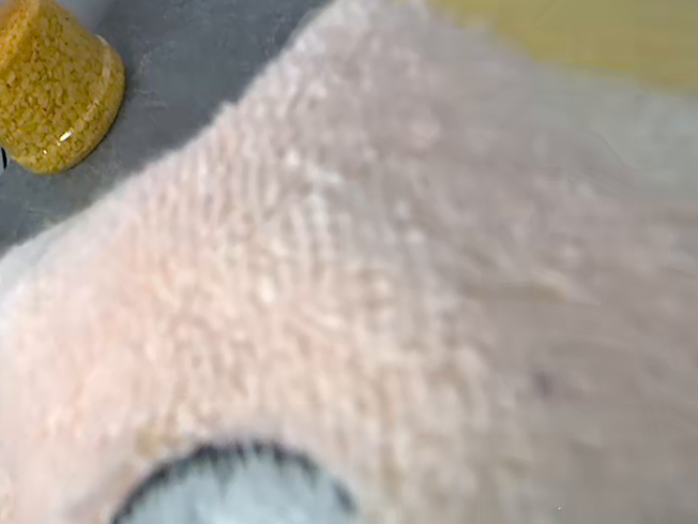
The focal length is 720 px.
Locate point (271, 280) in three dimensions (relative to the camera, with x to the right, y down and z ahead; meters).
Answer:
(-0.007, 0.001, 0.063)

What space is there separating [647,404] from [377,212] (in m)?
0.02

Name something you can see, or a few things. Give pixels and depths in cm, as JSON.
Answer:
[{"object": "cloth", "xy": [518, 315], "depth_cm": 6.2}]

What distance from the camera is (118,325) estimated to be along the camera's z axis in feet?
0.22

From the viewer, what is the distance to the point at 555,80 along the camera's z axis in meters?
0.07

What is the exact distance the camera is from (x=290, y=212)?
6.3 centimetres

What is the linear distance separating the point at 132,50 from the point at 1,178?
181 millimetres

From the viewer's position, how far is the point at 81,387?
0.07 m

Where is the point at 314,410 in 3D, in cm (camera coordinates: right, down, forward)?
(-0.3, 1.1, 6.1)

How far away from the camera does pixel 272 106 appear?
0.224 feet

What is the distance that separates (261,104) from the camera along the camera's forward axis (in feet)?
0.23

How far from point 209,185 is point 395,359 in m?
0.02

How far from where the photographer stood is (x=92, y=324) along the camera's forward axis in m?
0.07

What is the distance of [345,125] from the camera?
0.217 feet
